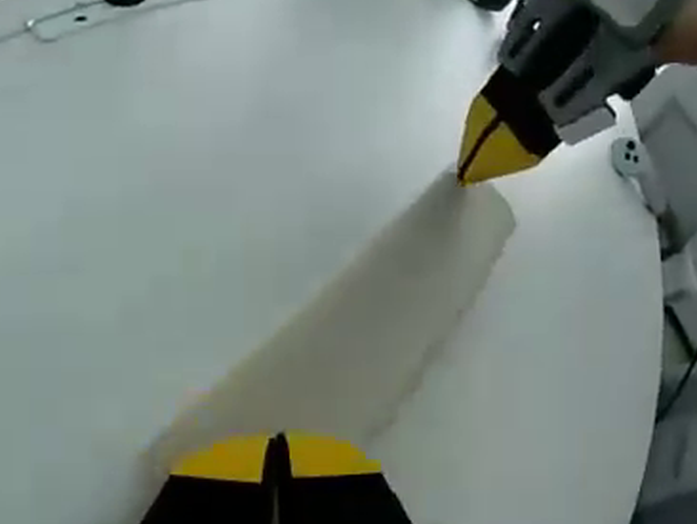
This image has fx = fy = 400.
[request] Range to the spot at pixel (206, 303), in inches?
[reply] Around 6.5 in.
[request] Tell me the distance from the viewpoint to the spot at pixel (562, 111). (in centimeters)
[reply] About 16.6 cm from the camera.
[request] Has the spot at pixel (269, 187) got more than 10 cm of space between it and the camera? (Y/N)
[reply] Y.
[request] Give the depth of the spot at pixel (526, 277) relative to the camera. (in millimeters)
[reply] I'd estimate 264 mm.
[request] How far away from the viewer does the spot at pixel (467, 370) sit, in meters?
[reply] 0.203 m.
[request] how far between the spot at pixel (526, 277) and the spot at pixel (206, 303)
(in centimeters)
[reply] Just about 21.1 cm.
